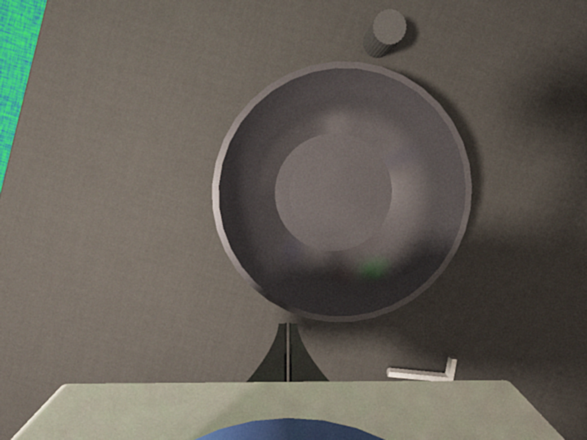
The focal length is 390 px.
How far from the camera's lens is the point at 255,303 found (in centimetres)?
23.3

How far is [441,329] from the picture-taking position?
23.9 cm

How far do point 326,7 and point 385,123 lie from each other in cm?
7.2

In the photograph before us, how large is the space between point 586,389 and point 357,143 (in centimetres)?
21.6

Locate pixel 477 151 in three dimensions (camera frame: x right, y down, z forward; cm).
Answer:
(10.7, -4.0, 22.6)

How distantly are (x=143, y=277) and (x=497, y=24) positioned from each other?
248 millimetres

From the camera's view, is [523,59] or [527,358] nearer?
[523,59]

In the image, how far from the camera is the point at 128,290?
0.23 meters

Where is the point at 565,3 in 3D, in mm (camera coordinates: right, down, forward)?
(152, -121, 218)

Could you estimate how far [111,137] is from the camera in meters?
0.22

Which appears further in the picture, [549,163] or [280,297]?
[549,163]

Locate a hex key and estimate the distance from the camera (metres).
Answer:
(425, 374), 0.238 metres

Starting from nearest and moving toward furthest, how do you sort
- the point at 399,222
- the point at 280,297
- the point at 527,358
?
the point at 280,297
the point at 399,222
the point at 527,358

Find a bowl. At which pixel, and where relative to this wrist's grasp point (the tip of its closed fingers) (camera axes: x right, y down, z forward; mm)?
(342, 191), offset (30, -68, 55)

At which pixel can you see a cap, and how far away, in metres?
(384, 33), 0.194 metres

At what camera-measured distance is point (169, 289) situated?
230 millimetres

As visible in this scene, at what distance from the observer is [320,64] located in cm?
18.1

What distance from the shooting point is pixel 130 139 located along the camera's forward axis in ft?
0.72

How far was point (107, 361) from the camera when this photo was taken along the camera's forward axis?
23.4 cm

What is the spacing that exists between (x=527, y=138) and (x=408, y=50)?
8.6 centimetres
